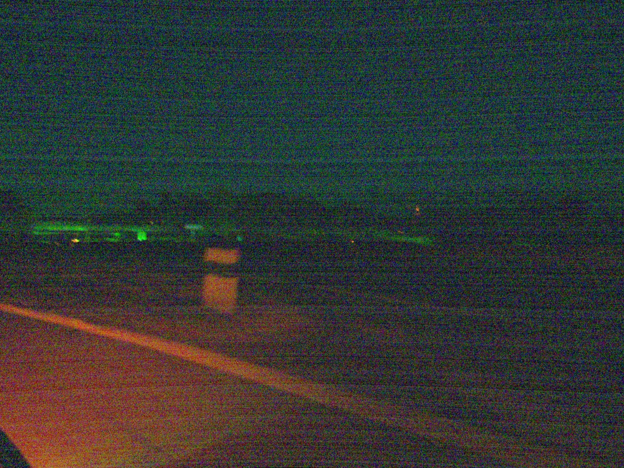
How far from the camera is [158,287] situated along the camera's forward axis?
9.97m

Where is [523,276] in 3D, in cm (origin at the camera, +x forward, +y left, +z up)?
(1212, -640, -125)

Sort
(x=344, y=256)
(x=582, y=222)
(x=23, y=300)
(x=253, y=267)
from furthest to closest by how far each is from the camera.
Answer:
(x=582, y=222)
(x=344, y=256)
(x=253, y=267)
(x=23, y=300)

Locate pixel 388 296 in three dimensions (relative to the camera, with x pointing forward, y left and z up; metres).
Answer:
(8.60, -1.67, -1.32)

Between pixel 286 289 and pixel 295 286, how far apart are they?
0.59 meters

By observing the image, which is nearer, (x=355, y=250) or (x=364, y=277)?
(x=364, y=277)

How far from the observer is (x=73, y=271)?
1796 cm

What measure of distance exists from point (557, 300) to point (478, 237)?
78.2m

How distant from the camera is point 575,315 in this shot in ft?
21.3

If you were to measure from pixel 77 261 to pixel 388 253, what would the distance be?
759 inches

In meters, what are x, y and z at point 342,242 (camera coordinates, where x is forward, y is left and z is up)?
(22.52, -1.76, -0.49)

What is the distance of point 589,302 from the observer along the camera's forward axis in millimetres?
7561

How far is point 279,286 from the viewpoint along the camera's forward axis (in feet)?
34.0

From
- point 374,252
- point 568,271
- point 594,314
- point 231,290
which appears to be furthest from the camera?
point 374,252

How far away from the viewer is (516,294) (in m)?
8.72

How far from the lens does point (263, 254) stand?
2839 cm

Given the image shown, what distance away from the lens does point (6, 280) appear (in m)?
12.8

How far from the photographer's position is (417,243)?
59.7ft

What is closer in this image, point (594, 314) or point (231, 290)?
point (594, 314)

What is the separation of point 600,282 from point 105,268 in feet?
59.5

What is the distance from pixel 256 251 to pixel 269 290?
68.5 ft

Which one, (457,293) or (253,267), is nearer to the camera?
(457,293)

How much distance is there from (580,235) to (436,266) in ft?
221
